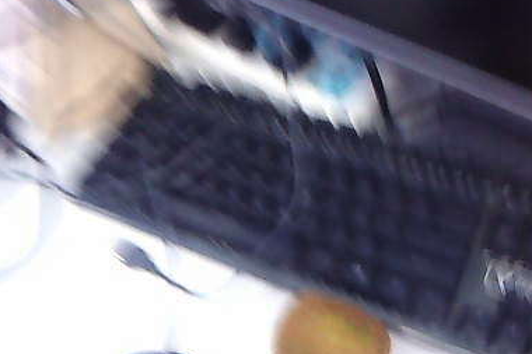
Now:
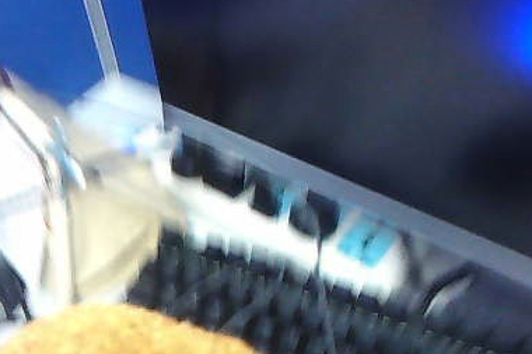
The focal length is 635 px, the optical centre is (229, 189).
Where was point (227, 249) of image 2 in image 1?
[204, 83]
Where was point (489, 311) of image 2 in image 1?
[446, 133]
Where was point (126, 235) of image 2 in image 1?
[105, 64]
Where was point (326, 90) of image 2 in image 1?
out of view
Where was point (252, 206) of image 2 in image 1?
[229, 40]
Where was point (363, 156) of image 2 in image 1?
out of view
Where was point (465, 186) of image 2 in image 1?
out of view
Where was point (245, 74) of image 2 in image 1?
out of view
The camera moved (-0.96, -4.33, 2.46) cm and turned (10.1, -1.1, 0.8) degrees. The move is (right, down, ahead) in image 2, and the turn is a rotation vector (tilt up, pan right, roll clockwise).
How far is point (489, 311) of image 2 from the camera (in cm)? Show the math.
Same point in image 1: (446, 133)
Lens distortion: small
Without the rotation = (446, 133) rotated by (-10.1, 1.1, -0.8) degrees = (460, 242)
Shift in y = 242 - 311 = -69 px
Pixels from centre = 242 - 189 = 53 px
Depth = (focal length * move down - pixels from centre * move ahead) / shift = (635 * (-4.33) - 53 * 2.46) / (-69) = (-2749.55 - 130.38) / (-69) = -2879.93 / (-69) = 41.7 cm
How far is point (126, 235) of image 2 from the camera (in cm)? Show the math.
Same point in image 1: (105, 64)
Lens distortion: small
Without the rotation = (105, 64) rotated by (-10.1, 1.1, -0.8) degrees = (119, 179)
Shift in y = 179 - 235 = -56 px
Pixels from centre = 179 - 189 = -10 px
Depth = (focal length * move down - pixels from centre * move ahead) / shift = (635 * (-4.33) - (-10) * 2.46) / (-56) = (-2749.55 - (-24.6)) / (-56) = -2724.95 / (-56) = 48.7 cm
